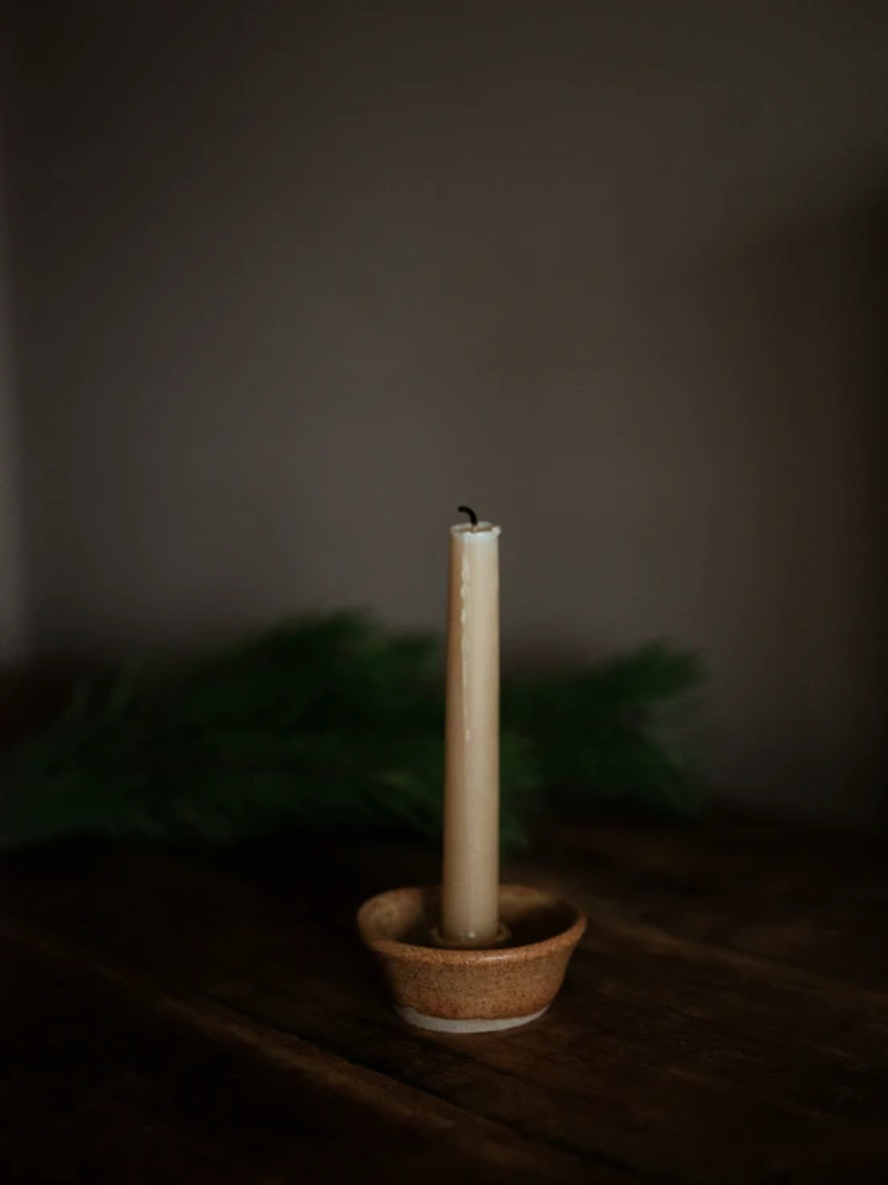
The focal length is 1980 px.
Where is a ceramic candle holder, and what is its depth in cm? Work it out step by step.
Pixel: (472, 970)
Endpoints: (374, 954), (569, 959)
Size in pixels = sqrt((569 - 374)**2 + (959 - 954)**2) = 195 px
Actual size ~ 8.2 cm
Depth = focal length * actual size / size in pixels = 1980 * 8.2 / 195 = 83.3 cm
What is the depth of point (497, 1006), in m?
0.83
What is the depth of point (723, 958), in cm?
92.0
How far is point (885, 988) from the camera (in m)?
0.88
